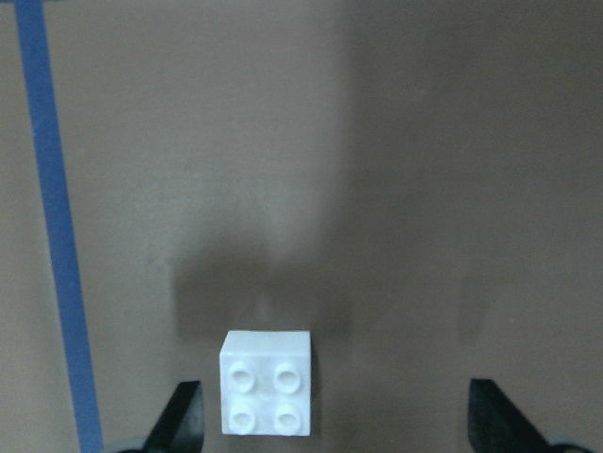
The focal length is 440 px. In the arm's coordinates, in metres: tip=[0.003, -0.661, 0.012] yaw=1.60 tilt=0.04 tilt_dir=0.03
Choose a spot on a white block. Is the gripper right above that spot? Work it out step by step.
White block: at (265, 365)
Going straight down, the gripper lands at: (335, 366)
Offset right in the image ≈ -0.027 m
Offset up in the image ≈ 0.010 m
Image right, in the arm's axes = (cos(yaw), sin(yaw)) = (cos(1.60), sin(1.60)) = (-0.029, 1.000)
Image up, in the arm's axes = (-sin(yaw), cos(yaw)) = (-1.000, -0.029)
Move = offset right × image right + offset up × image up = -0.027 × (-0.029, 1.000) + 0.010 × (-1.000, -0.029) = (-0.009, -0.027) m
New position = tip + move = (0.003, -0.661) + (-0.009, -0.027) = (-0.006, -0.688) m
Distance to move = √((-0.009)² + (-0.027)²) = 0.028 m
Lined up (within 0.02 m)? 0.028 ≥ 0.02, so no
